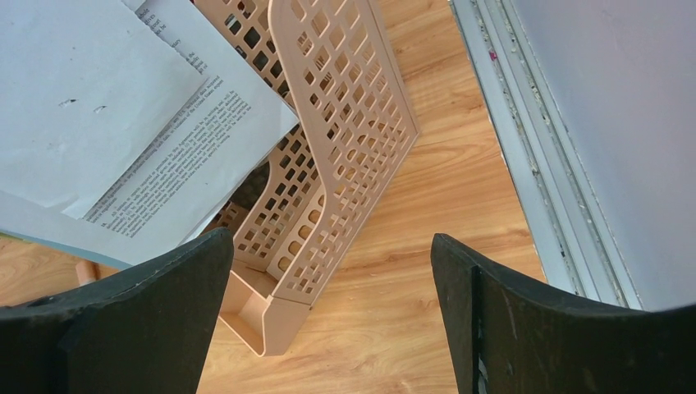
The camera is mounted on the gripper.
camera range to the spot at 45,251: 64.4cm
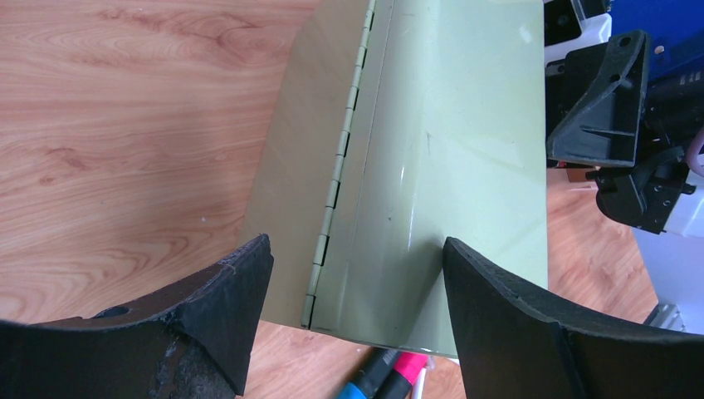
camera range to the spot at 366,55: 17.2cm
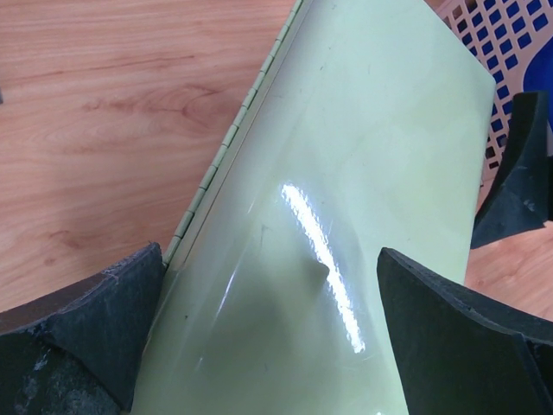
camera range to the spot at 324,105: 17.5cm
